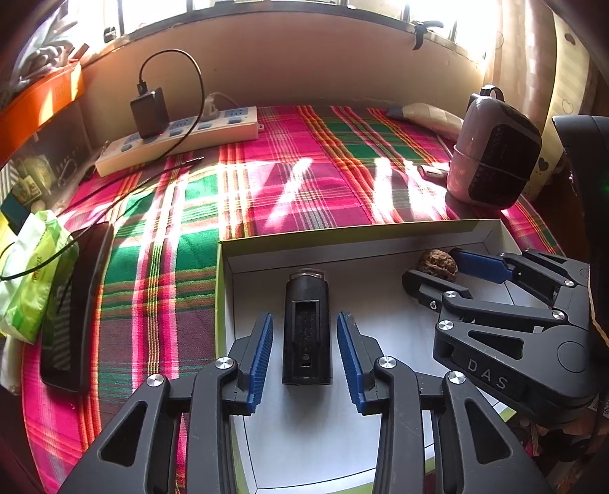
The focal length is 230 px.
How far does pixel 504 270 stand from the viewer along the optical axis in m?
0.115

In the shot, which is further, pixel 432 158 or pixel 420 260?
pixel 432 158

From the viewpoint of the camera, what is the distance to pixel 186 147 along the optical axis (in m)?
0.251

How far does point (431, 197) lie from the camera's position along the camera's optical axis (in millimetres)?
223

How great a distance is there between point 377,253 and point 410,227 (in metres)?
0.031

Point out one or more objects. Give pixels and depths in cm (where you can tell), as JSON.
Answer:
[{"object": "brown carved walnut", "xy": [437, 264], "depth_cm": 14.1}, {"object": "shallow white box", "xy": [381, 243], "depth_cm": 15.7}, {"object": "dark phone", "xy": [76, 308]}, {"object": "white power strip", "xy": [214, 134], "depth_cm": 25.0}, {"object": "pink-and-black heater", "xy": [495, 152]}, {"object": "plaid cloth", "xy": [289, 182], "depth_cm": 21.7}]

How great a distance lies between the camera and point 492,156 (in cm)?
16.0

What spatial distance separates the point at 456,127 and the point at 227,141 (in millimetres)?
383

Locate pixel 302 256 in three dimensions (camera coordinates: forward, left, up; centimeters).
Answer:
(15.4, 0.1, 0.1)

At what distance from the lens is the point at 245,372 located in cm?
7.5

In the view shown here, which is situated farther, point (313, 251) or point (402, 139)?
point (402, 139)

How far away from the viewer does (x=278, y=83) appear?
343 mm

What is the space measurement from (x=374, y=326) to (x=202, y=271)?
123 mm

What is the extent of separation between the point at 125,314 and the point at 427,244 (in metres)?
0.238

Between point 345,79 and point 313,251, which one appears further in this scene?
point 345,79

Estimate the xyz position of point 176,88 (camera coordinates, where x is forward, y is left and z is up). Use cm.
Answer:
(29.6, 23.3, 31.0)

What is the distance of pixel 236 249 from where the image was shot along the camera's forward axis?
137mm

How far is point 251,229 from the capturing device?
0.180 meters
